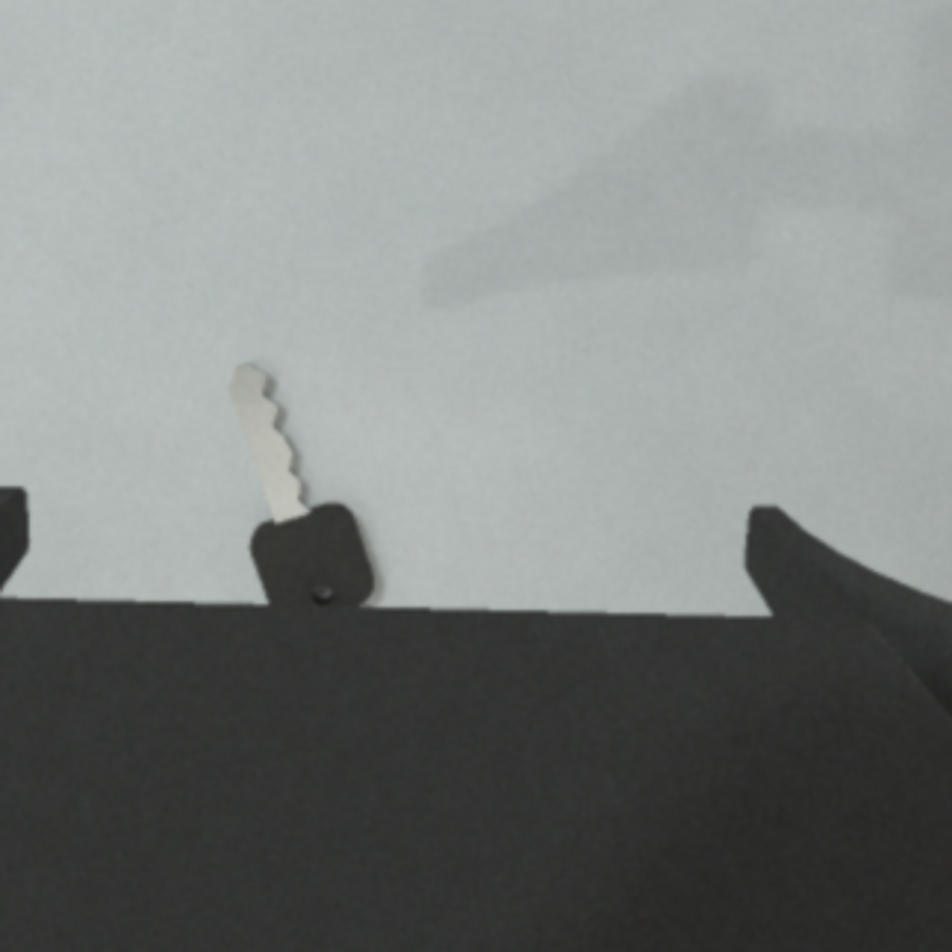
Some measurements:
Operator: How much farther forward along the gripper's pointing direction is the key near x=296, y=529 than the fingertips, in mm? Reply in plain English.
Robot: The remaining forward travel before the fingers are even with the key near x=296, y=529 is 57 mm.
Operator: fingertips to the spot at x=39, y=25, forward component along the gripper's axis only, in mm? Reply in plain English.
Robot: The forward offset of the spot at x=39, y=25 from the gripper's fingertips along the gripper's pointing direction is 61 mm.
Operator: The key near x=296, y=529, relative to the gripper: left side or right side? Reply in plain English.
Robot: The key near x=296, y=529 lies to the gripper's left.
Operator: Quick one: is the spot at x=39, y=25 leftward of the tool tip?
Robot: Yes.
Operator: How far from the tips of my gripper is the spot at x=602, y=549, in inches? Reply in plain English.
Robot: The separation between the fingertips and the spot at x=602, y=549 measures 3.2 in.
